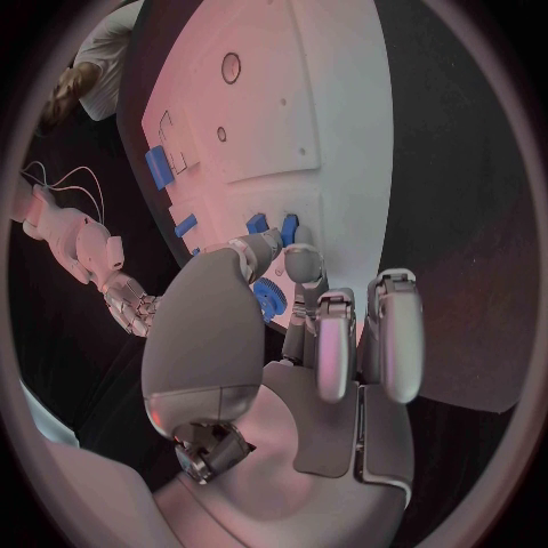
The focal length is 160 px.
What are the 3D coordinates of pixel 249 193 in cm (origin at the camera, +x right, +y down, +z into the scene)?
(-2.7, -6.6, 14.7)

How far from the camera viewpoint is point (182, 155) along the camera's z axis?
0.144 metres

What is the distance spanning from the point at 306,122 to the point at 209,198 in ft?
0.523

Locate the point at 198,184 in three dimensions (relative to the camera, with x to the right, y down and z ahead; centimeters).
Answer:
(-11.2, -10.3, 19.1)

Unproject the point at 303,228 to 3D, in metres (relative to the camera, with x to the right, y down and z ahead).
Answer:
(0.022, -0.030, 0.124)

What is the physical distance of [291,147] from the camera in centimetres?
9.5

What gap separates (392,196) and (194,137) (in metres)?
0.205

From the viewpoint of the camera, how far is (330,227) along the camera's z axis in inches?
4.71

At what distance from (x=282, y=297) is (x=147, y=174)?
17.56 inches

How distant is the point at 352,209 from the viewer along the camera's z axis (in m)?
0.101

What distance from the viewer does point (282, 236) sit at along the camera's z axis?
12.3 cm

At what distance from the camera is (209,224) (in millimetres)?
226

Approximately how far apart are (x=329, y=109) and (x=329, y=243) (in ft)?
0.277

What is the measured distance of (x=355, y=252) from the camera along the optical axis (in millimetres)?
118

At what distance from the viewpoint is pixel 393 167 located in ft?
0.229

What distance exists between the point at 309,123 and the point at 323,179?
0.033 metres

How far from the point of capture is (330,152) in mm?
87

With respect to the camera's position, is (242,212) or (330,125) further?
(242,212)

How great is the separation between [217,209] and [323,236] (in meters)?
0.148

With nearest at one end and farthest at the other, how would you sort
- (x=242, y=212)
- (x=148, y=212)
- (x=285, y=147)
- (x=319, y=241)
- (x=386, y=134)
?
(x=386, y=134), (x=285, y=147), (x=319, y=241), (x=242, y=212), (x=148, y=212)

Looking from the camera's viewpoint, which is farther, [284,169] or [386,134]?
[284,169]

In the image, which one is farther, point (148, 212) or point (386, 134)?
point (148, 212)

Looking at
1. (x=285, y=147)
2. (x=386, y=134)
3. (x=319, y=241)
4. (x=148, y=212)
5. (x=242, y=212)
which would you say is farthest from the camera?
(x=148, y=212)
